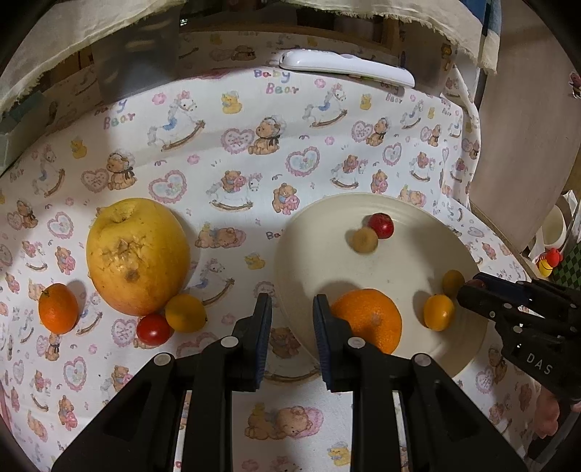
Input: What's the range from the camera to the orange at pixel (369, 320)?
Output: about 0.114 metres
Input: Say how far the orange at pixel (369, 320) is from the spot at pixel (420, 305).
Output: about 0.083 metres
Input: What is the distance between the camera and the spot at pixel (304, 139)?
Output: about 0.196 metres
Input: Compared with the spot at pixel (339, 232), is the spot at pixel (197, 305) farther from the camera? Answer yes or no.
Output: no
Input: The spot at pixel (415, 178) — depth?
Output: about 0.278 metres
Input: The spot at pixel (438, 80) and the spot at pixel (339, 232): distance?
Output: about 0.275 metres
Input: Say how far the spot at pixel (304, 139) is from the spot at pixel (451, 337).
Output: about 0.222 metres
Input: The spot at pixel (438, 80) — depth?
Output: about 0.199 metres
